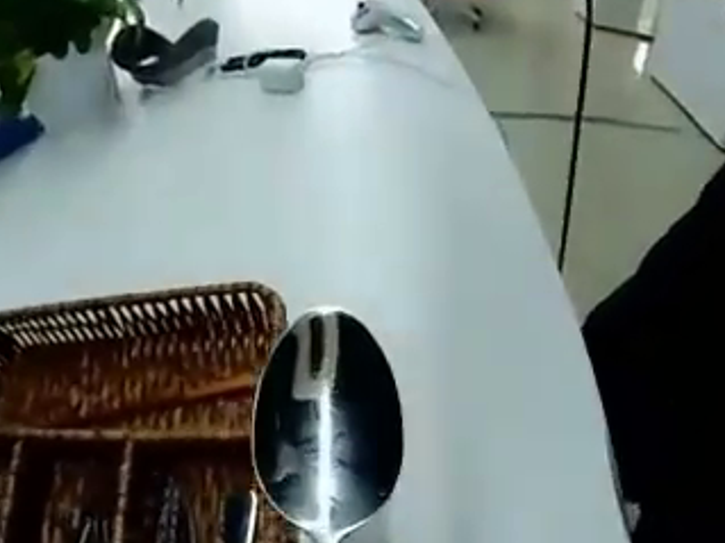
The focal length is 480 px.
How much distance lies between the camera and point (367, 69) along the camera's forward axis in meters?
0.595

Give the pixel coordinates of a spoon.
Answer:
[326, 425]

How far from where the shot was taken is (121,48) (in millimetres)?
589

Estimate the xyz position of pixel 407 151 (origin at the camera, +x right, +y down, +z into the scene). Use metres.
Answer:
(0.045, -0.119, 0.461)

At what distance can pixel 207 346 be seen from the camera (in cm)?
31.1

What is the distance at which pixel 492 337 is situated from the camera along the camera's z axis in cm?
31.7

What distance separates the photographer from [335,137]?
0.483 meters

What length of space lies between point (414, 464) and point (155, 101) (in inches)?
22.45

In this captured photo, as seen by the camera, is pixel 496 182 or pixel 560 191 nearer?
pixel 496 182

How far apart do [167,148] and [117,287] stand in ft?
0.670

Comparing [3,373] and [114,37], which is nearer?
[3,373]

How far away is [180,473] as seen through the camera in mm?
248

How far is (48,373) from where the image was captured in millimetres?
300

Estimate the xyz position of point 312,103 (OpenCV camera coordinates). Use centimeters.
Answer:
(-5.6, -19.8, 53.6)

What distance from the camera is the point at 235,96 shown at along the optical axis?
565 mm

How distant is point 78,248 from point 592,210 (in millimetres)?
1521

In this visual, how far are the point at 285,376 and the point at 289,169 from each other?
0.350 m

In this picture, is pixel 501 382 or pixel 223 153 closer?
pixel 501 382
